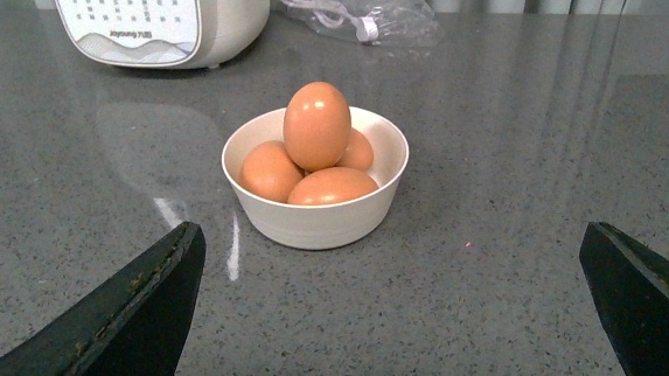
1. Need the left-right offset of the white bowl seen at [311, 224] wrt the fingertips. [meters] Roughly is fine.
0.03 m to the left.
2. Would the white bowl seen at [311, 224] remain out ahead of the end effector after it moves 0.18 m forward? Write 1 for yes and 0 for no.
0
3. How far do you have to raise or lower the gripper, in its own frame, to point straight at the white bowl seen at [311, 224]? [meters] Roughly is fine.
0.10 m down.
